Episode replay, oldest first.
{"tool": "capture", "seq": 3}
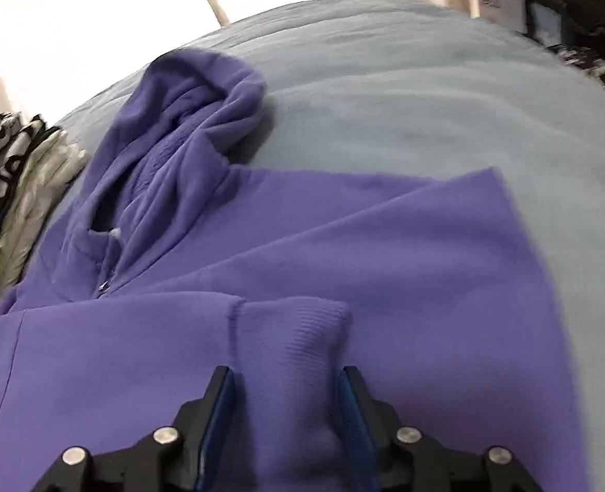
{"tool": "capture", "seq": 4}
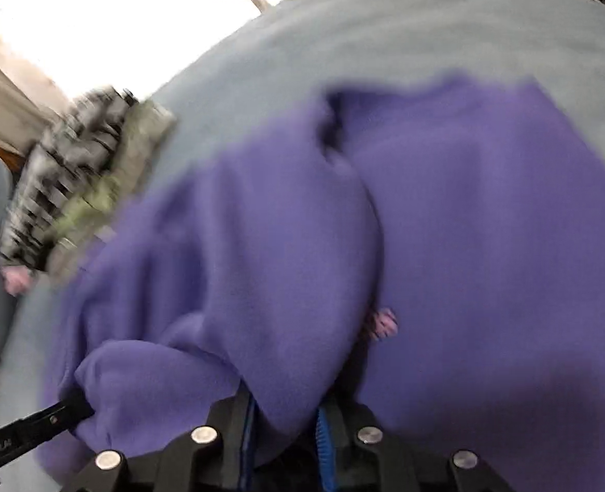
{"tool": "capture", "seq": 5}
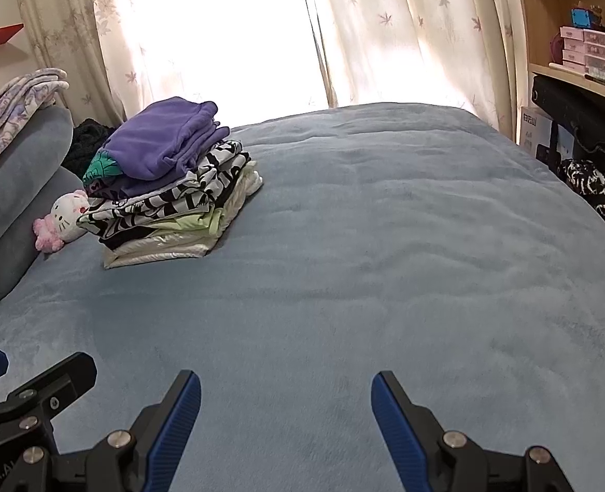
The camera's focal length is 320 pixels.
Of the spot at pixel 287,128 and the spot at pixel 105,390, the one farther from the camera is the spot at pixel 287,128.
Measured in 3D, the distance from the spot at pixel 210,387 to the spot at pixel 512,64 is 1.51 m.
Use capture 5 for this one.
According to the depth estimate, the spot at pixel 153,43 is 1.14 m from the camera.
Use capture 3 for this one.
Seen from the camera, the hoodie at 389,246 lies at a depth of 0.15 m.
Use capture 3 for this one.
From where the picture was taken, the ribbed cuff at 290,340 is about 0.12 m away.
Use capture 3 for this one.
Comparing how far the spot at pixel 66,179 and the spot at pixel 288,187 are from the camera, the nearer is the spot at pixel 288,187.
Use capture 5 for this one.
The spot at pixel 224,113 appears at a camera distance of 1.36 m.
